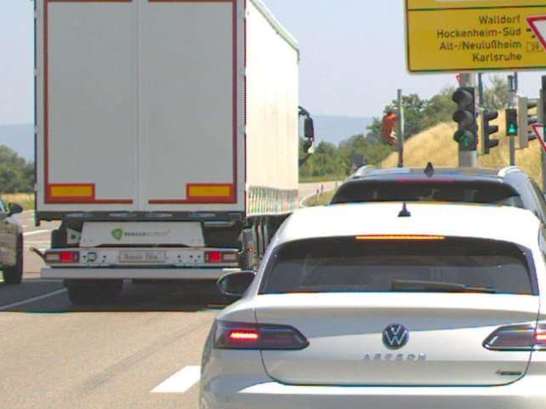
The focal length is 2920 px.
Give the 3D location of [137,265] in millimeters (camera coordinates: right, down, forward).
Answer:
(-1624, 731, 35365)

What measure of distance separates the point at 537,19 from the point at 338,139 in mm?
4160

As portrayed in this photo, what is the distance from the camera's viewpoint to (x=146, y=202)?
35.4m

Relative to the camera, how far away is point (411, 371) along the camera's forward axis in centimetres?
1235

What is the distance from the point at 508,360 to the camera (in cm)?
1235

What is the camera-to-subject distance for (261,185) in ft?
116

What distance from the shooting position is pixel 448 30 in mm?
52023

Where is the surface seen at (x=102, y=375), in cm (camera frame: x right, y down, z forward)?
(-137, 136, 2354)

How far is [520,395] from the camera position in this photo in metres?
12.3

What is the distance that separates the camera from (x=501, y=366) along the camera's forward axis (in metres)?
12.3

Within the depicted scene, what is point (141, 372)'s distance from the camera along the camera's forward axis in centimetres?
2359

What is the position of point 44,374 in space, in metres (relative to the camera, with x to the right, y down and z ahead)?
(-1.82, 1.36, 23.56)

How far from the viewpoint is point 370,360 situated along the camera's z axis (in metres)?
12.4
